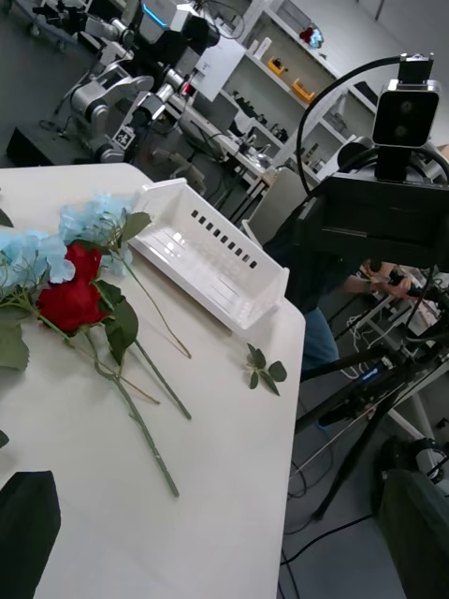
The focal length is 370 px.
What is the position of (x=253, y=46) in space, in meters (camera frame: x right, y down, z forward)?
(0.449, -3.617, 5.175)

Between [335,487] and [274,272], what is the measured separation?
1106 mm

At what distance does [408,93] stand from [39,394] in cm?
45.6

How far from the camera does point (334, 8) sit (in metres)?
4.779

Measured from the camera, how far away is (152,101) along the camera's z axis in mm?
1970

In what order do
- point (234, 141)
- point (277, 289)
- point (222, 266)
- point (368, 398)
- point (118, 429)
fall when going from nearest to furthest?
1. point (118, 429)
2. point (277, 289)
3. point (222, 266)
4. point (368, 398)
5. point (234, 141)

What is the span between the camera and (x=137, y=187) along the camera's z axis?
1.019 m

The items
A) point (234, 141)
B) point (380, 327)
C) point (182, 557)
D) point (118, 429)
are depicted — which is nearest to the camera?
point (182, 557)

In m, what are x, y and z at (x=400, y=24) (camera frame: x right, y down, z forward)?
(2.220, -3.429, 4.517)

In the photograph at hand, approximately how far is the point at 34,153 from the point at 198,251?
165.5cm

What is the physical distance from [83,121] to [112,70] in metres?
0.312

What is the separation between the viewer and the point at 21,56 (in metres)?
3.472

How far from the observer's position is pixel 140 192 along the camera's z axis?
725 mm

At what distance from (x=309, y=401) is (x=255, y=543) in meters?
2.148

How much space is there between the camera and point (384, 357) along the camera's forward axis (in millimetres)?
1302

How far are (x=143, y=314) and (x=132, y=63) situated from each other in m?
1.946

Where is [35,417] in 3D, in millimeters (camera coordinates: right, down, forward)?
(-202, 128, 393)

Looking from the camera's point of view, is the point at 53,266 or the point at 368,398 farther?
the point at 368,398

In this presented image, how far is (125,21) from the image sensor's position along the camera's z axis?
203.4 centimetres

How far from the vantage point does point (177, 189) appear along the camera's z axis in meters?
0.906

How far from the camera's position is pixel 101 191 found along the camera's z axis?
86.1 cm

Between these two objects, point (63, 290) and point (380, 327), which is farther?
point (380, 327)

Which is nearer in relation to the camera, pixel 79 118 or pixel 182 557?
pixel 182 557
